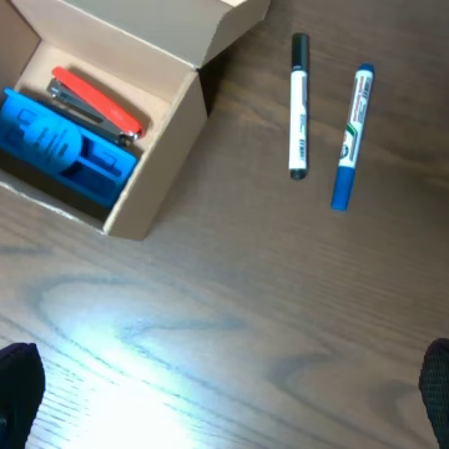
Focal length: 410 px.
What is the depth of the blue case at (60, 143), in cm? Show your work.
Real size ~ 4.9 cm
Endpoints: (46, 171), (72, 123)
Size in pixels = sqrt((72 - 46)**2 + (171 - 123)**2) = 55 px
Depth = focal length * real size / size in pixels = 410 * 4.9 / 55 = 36.5 cm
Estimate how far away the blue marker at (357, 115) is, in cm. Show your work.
Real size ~ 13.9 cm
Endpoints: (339, 210), (367, 64)
Size in pixels = sqrt((367 - 339)**2 + (210 - 64)**2) = 149 px
Depth = focal length * real size / size in pixels = 410 * 13.9 / 149 = 38.2 cm
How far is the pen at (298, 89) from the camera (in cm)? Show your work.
Real size ~ 14.1 cm
Endpoints: (297, 179), (299, 34)
Size in pixels = sqrt((299 - 297)**2 + (179 - 34)**2) = 145 px
Depth = focal length * real size / size in pixels = 410 * 14.1 / 145 = 39.9 cm
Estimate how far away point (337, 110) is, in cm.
38.3
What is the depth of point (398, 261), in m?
0.37
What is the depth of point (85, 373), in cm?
36.7
